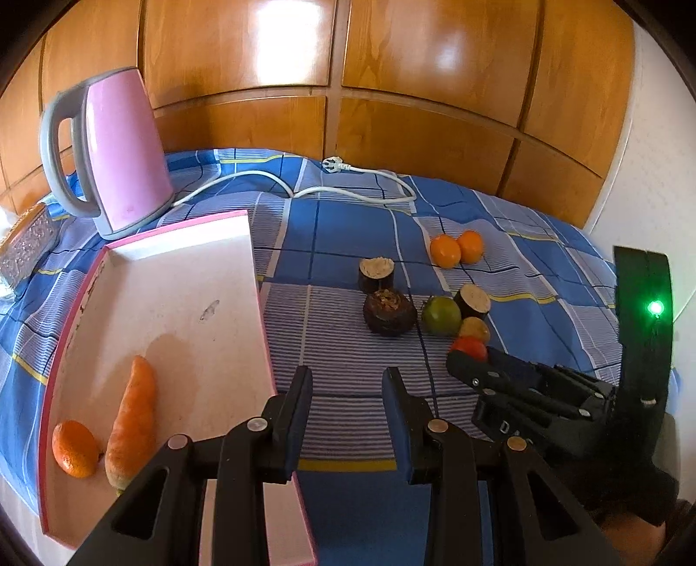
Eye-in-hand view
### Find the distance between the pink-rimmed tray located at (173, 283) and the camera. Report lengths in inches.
Around 8.5 inches

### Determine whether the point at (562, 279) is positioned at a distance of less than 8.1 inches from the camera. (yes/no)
No

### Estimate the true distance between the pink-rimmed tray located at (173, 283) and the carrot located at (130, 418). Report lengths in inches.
Around 5.6 inches

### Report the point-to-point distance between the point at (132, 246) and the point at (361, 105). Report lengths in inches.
Around 16.5 inches

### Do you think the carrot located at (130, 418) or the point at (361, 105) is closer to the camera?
The carrot located at (130, 418)

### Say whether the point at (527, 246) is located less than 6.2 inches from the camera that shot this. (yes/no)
No

